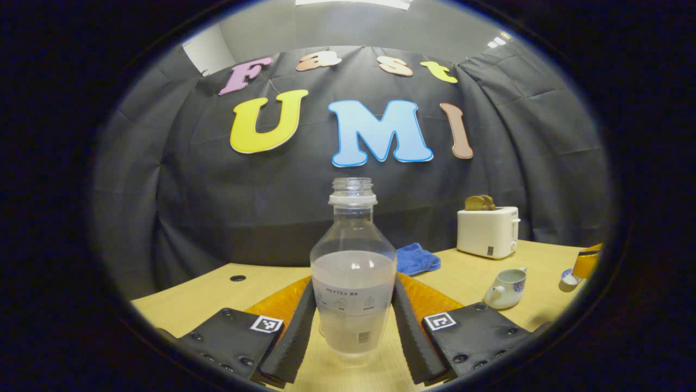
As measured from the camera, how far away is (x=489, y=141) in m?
0.686

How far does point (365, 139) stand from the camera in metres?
0.620

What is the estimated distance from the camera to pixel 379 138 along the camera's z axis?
0.624 m

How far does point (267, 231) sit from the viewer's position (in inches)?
22.63

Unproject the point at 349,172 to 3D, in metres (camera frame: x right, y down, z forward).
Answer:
(0.004, -0.107, 0.608)

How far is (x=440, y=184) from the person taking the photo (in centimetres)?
63.2

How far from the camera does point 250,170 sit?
58.2 centimetres

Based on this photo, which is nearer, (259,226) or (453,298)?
(453,298)

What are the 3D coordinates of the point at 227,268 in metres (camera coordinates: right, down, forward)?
(-0.500, 0.324, 0.535)

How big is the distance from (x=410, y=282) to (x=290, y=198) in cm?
54.2

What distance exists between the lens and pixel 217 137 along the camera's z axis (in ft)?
1.898

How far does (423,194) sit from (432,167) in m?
0.136

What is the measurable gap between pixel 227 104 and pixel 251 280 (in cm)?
91.6

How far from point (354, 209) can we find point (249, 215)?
1.953 feet

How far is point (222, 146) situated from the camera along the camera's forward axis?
0.578 meters

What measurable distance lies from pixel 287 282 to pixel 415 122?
0.842m

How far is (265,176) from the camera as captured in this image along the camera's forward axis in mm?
585

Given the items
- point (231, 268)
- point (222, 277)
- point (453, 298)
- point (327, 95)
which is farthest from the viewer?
point (327, 95)

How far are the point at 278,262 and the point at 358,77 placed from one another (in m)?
1.005

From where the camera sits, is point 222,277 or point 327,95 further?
point 327,95

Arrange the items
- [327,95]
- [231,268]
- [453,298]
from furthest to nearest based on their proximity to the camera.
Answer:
[327,95]
[231,268]
[453,298]

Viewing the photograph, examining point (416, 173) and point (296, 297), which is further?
point (416, 173)

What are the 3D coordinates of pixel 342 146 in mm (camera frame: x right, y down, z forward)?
(-22, -222, 612)
